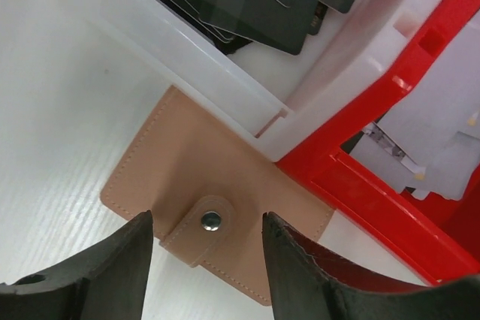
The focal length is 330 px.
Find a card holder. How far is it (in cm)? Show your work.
Position in the image: (191, 174)
Opposite edges: (175, 256), (253, 150)
Apparent size = √((253 − 175)² + (256 − 150)²) = 132 px
Real size ≈ 6.5 cm
Distance from the camera = focal length × real size ÷ apparent size = 330 × 6.5 ÷ 132 = 16.2 cm
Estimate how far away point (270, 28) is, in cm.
15.9
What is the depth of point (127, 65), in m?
0.18
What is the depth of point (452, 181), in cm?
17.8
